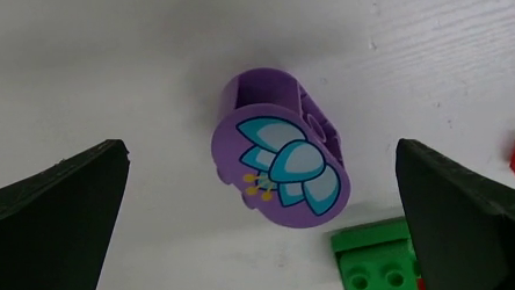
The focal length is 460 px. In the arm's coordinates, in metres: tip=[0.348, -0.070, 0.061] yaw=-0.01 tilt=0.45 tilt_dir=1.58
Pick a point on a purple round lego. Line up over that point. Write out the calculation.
Purple round lego: at (276, 150)
Spot straight below the gripper: (260, 126)
Gap right in the image ≈ 0.005 m
Gap up in the image ≈ -0.010 m
Image right, in the arm's axes = (cos(yaw), sin(yaw)) = (cos(-0.01), sin(-0.01)) = (1.000, -0.010)
Image up, in the arm's axes = (-sin(yaw), cos(yaw)) = (0.010, 1.000)
Move = gap right · image right + gap up · image up = 0.005 · (1.000, -0.010) + (-0.010) · (0.010, 1.000) = (0.005, -0.010) m
Target = tip + move = (0.348, -0.070) + (0.005, -0.010) = (0.353, -0.080) m
Distance to move = √(0.005² + (-0.010)²) = 0.011 m
Already lined up (within 0.02 m)? 0.011 < 0.02, so yes
